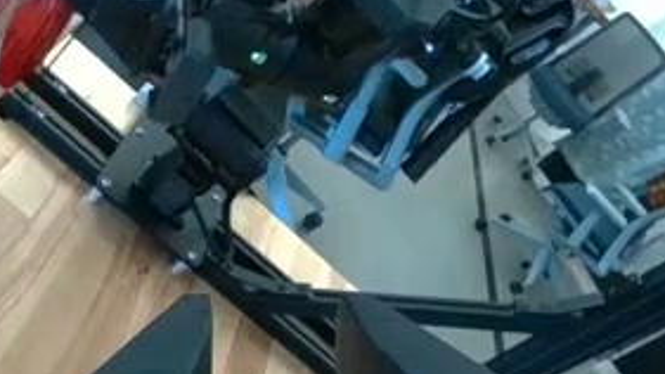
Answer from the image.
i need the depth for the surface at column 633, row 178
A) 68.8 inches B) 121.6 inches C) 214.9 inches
C)
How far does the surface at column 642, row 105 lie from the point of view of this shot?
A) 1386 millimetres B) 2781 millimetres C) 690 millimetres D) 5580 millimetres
D)
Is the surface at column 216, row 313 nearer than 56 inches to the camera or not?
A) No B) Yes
B)
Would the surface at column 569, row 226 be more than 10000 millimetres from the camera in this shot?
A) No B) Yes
A)
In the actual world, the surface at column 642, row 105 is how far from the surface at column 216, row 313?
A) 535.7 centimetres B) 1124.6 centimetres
A)
